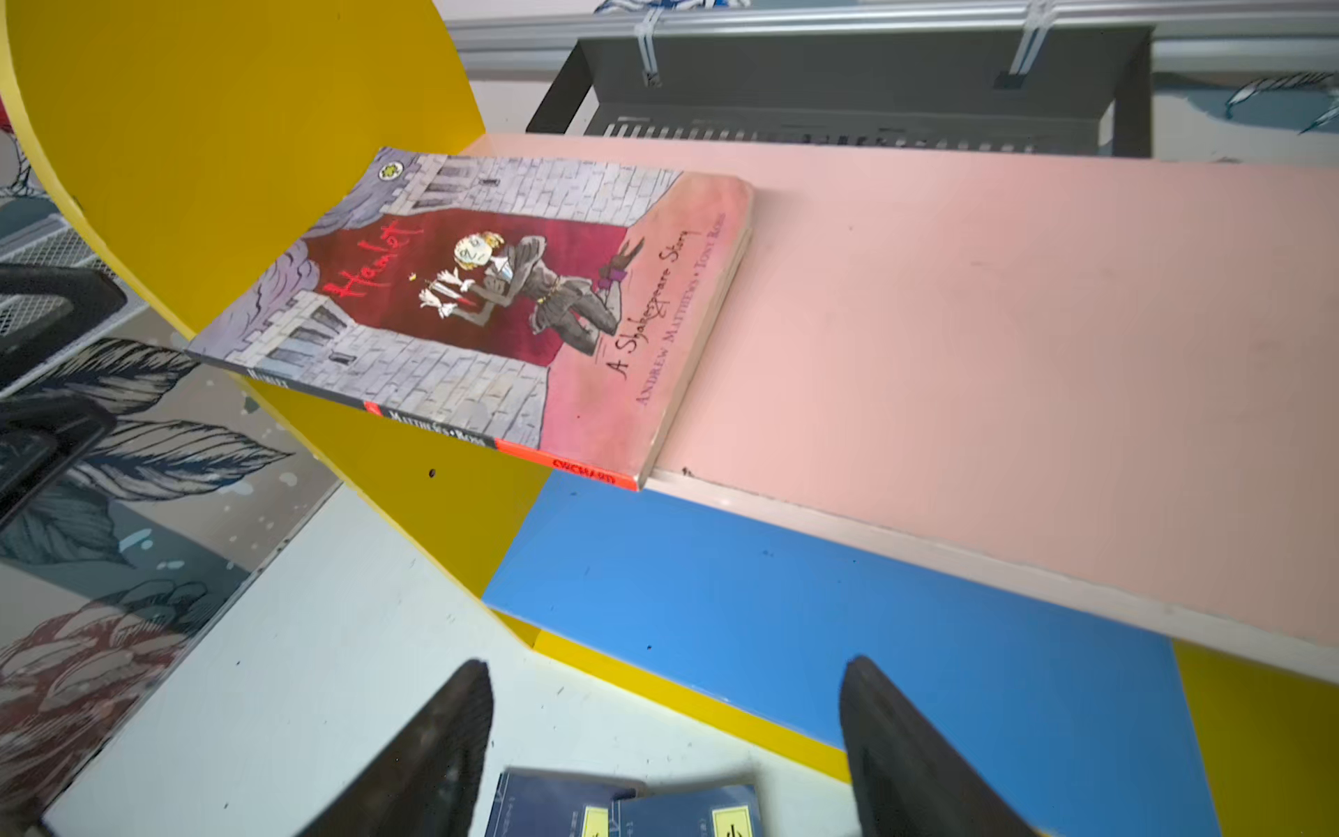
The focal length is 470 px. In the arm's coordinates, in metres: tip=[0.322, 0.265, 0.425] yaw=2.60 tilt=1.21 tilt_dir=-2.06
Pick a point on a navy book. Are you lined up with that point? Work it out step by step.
Navy book: at (541, 803)
Where the gripper would land, going straight down: (668, 694)
Gap right in the picture ~ -0.163 m
Gap up in the picture ~ 0.014 m, ignoring height (the point only appears below the landing spot because of the viewpoint)
Picture right, in the arm's axes = (cos(yaw), sin(yaw)) = (cos(2.60), sin(2.60)) = (-0.857, 0.516)
Picture up, in the arm's axes = (-sin(yaw), cos(yaw)) = (-0.516, -0.857)
Move = gap right * picture right + gap up * picture up = -0.163 * (-0.857, 0.516) + 0.014 * (-0.516, -0.857) = (0.132, -0.096) m
Goal = tip + move = (0.322, 0.265) + (0.132, -0.096) = (0.454, 0.169) m
Distance to move = sqrt(0.132**2 + (-0.096)**2) = 0.163 m
Lined up (within 0.02 m)? 0.163 >= 0.02, so no
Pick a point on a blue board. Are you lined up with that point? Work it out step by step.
Blue board: at (708, 597)
Where the gripper would land, going straight down: (668, 694)
Gap right in the picture ~ 0.000 m
Gap up in the picture ~ 0.122 m
Picture right, in the arm's axes = (cos(yaw), sin(yaw)) = (cos(2.60), sin(2.60)) = (-0.857, 0.516)
Picture up, in the arm's axes = (-sin(yaw), cos(yaw)) = (-0.516, -0.857)
Move = gap right * picture right + gap up * picture up = 0.000 * (-0.857, 0.516) + 0.122 * (-0.516, -0.857) = (-0.063, -0.105) m
Goal = tip + move = (0.322, 0.265) + (-0.063, -0.105) = (0.259, 0.160) m
Distance to move = sqrt((-0.063)**2 + (-0.105)**2) = 0.122 m
Lined up (within 0.02 m)? 0.122 >= 0.02, so no
